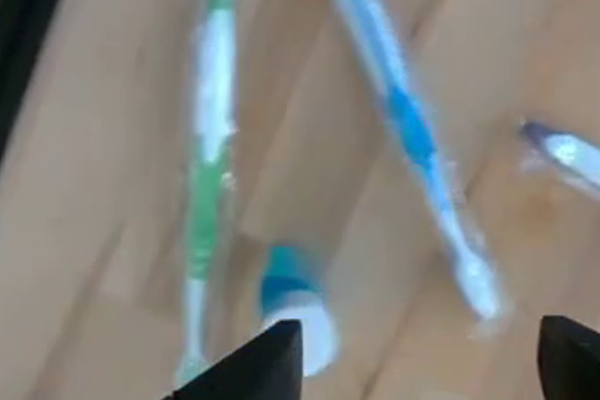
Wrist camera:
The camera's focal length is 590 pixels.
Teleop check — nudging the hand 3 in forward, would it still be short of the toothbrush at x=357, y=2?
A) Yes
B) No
A) Yes
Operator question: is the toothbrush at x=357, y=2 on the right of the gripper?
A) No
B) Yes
A) No
